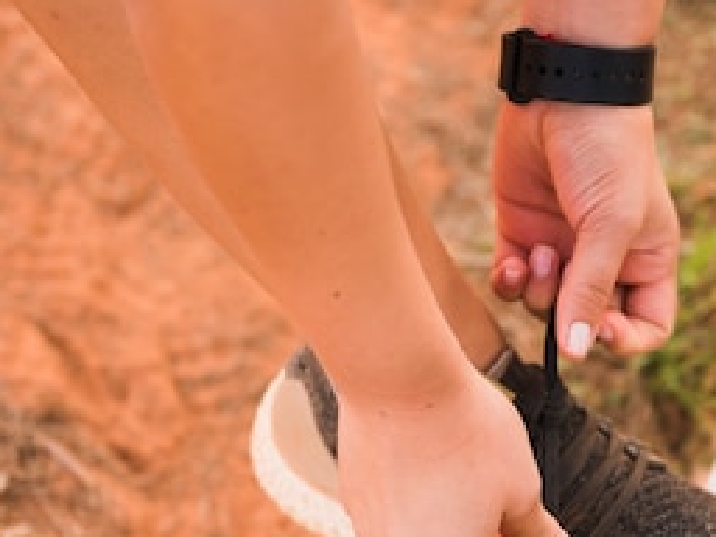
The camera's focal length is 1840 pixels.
is the camera less than 50 cm away from the black sneaker
no

Need depth of the black smartwatch from the camera. (Unit: cm) Use a full sentence.
Relative to the camera, the black smartwatch sits at a depth of 77.6 cm.

camera to the white rubber sole distance pls
(Unit: cm) Use a full sentence.
From the look of it, the white rubber sole is 81.2 cm from the camera.

